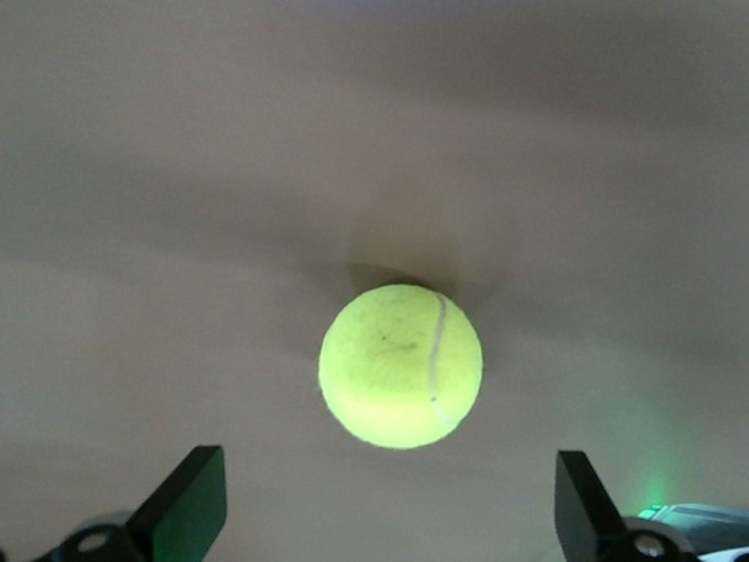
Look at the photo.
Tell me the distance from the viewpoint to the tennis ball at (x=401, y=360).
21 centimeters
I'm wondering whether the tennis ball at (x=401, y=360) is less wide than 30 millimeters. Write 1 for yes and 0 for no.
0
